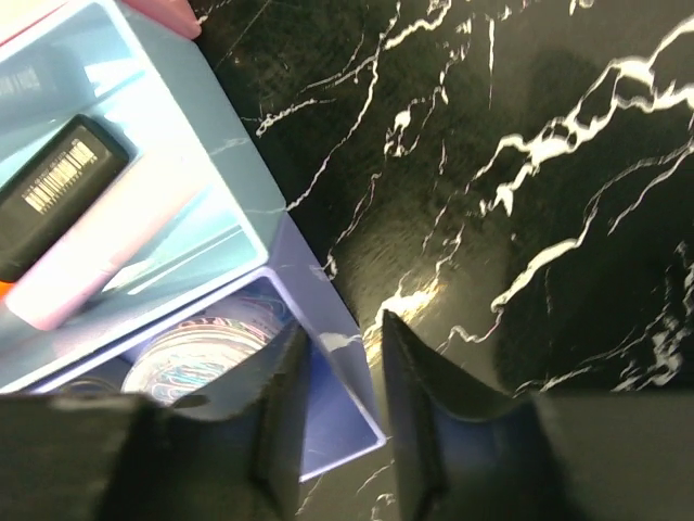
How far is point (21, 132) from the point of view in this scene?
15.9cm

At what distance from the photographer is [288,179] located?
0.596ft

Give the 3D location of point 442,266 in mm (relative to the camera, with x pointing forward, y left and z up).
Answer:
(198, -43, -1)

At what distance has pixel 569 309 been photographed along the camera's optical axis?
208mm

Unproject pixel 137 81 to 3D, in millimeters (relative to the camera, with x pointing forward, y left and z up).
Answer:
(162, 82, 70)

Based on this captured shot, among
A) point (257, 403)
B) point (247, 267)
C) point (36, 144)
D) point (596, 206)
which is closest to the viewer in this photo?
point (257, 403)

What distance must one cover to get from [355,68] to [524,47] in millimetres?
68

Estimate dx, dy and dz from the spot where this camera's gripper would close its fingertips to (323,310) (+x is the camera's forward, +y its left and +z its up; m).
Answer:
(0.004, 0.008, 0.003)

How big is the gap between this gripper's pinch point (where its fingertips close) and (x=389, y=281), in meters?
0.055

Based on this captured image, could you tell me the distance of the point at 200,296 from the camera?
11.8 centimetres

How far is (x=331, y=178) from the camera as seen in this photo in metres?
0.182

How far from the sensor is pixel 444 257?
19.6 centimetres

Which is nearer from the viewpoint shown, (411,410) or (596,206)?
(411,410)

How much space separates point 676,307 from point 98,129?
10.77 inches

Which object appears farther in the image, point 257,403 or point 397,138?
point 397,138

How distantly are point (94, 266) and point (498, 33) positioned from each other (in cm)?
18.8

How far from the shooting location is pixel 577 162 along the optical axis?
18.5 cm

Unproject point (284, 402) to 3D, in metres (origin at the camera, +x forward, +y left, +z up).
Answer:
(0.084, 0.013, -0.027)

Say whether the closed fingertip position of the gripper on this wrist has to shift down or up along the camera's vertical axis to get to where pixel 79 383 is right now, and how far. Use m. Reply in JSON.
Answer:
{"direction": "down", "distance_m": 0.032}

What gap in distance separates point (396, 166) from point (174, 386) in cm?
12.2

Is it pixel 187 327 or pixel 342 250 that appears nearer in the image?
pixel 187 327

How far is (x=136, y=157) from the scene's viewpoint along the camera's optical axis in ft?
0.550

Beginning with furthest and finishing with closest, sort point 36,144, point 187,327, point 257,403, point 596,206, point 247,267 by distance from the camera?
point 596,206
point 36,144
point 187,327
point 247,267
point 257,403

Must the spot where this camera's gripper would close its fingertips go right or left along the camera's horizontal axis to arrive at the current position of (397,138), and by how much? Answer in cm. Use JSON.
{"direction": "right", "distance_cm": 2.1}

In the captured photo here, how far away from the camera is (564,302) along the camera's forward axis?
206 millimetres

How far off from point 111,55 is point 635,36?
197 mm

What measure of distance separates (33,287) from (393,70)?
6.70 inches
